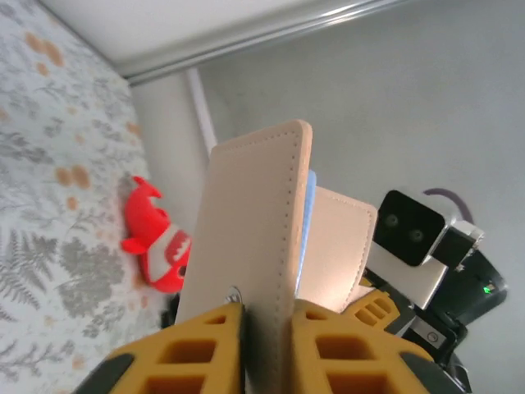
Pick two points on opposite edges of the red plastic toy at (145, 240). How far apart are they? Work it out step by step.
Real size ≈ 8.9 cm
Opposite edges: (128, 252), (172, 223)
Apparent size = √((172 − 128)² + (252 − 223)²) = 53 px
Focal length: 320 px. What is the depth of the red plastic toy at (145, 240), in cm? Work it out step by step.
Distance = focal length × real size / apparent size = 320 × 8.9 / 53 = 53.7 cm
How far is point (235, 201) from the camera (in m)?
0.106
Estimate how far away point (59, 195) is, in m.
0.430
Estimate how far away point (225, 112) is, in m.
0.836
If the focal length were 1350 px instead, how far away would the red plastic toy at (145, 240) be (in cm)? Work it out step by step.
Distance = focal length × real size / apparent size = 1350 × 8.9 / 53 = 226.7 cm
